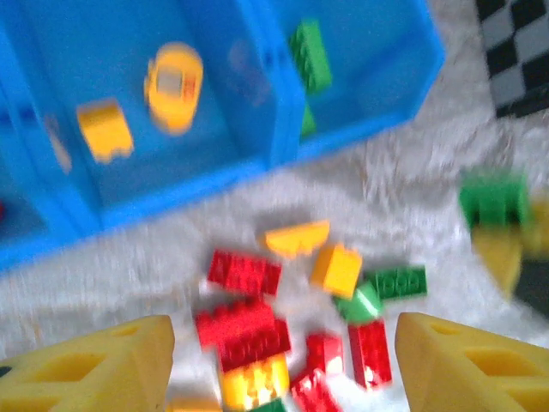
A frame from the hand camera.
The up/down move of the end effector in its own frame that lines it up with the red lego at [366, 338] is 187 mm down.
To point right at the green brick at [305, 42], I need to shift 21 mm to the right and 75 mm up.
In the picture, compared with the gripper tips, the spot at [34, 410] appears lower.
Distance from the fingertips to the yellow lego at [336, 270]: 226 mm.
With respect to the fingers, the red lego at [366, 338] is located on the right.
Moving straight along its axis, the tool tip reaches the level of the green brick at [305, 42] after 292 mm.
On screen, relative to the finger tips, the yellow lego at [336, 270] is higher.
